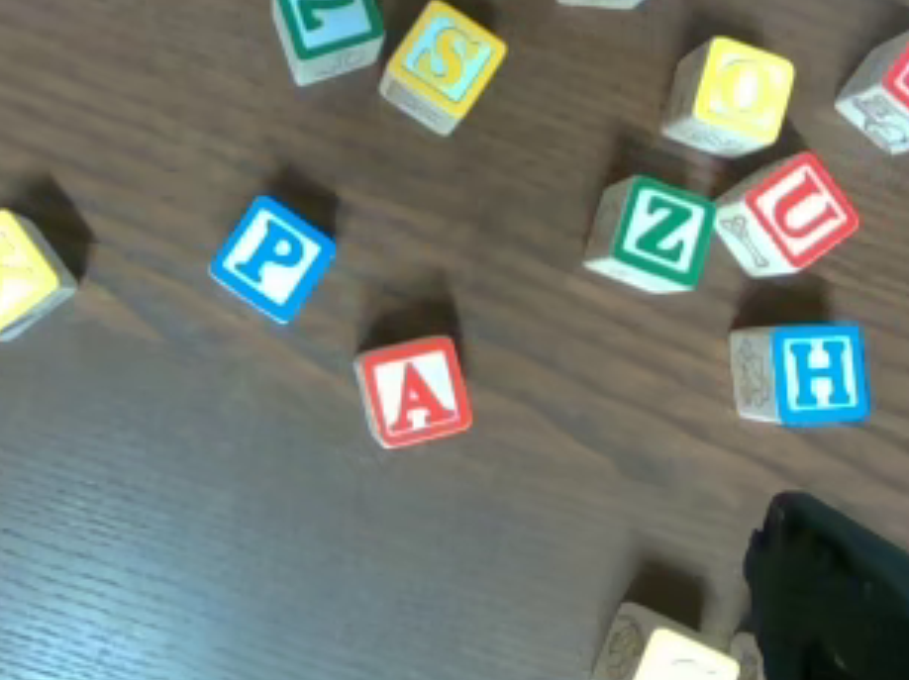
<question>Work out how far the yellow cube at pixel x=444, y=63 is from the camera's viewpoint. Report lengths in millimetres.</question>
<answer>About 314 mm.</answer>
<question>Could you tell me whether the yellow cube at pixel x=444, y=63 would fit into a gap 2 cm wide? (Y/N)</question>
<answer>N.</answer>
